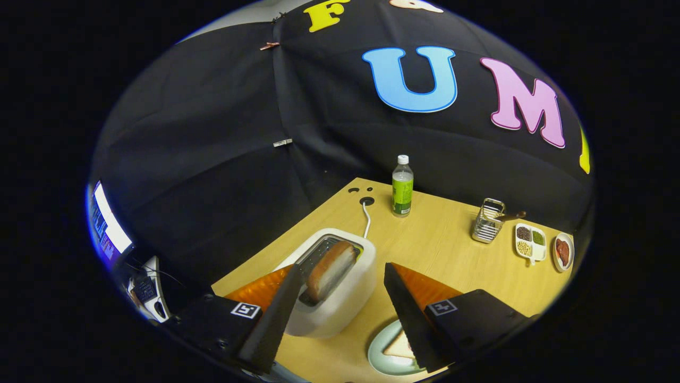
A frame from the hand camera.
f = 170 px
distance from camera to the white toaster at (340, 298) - 18 centimetres.
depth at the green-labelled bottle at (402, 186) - 48 centimetres.
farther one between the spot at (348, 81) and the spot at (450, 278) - The spot at (348, 81).
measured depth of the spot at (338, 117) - 68 centimetres.
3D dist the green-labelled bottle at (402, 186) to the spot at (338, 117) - 46 centimetres.
